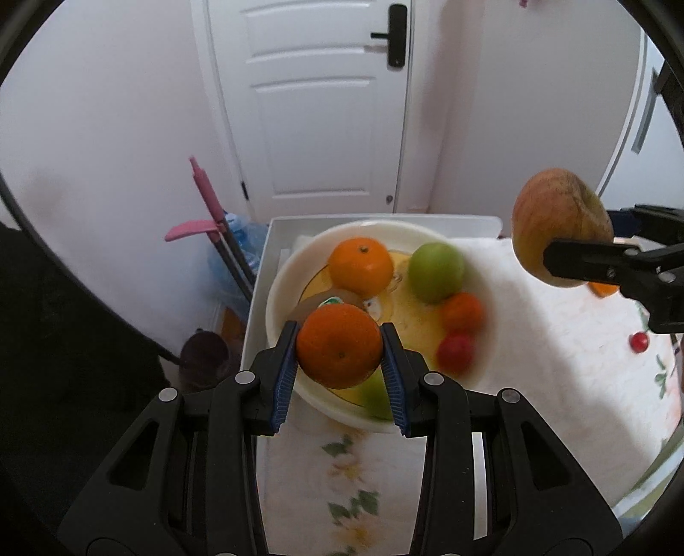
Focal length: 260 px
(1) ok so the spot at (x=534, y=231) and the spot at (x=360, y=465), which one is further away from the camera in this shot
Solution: spot at (x=360, y=465)
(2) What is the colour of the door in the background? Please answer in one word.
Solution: White
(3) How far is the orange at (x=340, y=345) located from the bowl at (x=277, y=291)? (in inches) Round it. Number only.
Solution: 5
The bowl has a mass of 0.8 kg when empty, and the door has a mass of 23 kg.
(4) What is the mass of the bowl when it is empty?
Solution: 0.8 kg
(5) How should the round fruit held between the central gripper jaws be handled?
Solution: It should be held with light, even pressure so that it is neither bruised nor dropped.
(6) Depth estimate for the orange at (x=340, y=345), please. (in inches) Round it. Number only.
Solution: 4
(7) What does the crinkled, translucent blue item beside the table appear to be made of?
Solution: It appears to be made of thin plastic.
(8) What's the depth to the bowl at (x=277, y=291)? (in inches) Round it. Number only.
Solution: 8
